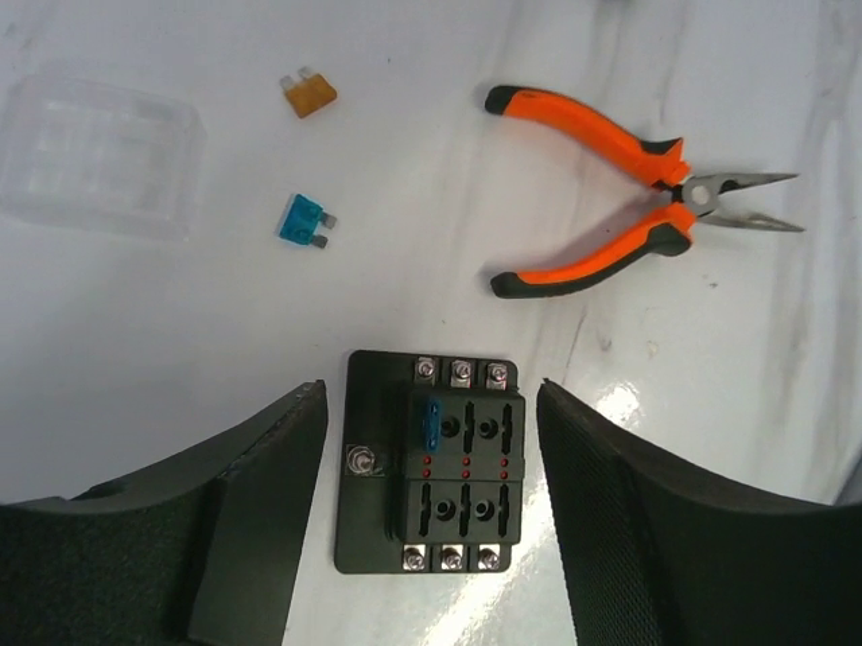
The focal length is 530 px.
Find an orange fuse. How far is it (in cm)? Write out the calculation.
Position in the image: (309, 93)
Edge pixels: (287, 101), (326, 79)
Size in the image = sqrt((326 - 287)**2 + (101 - 79)**2) = 45 px
Physical size ~ 1.9 cm
Depth = focal length * physical size / size in the image = 530 * 1.9 / 45 = 22.4 cm
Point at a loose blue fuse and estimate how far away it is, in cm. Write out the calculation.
Position in the image: (307, 220)
Edge pixels: (298, 244), (316, 202)
Size in the image = sqrt((316 - 298)**2 + (244 - 202)**2) = 46 px
Physical size ~ 1.9 cm
Depth = focal length * physical size / size in the image = 530 * 1.9 / 46 = 21.9 cm
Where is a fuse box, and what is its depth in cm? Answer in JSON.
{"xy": [431, 464], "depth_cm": 19.5}
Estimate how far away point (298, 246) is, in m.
0.21
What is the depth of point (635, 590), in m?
0.08
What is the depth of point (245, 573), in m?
0.09
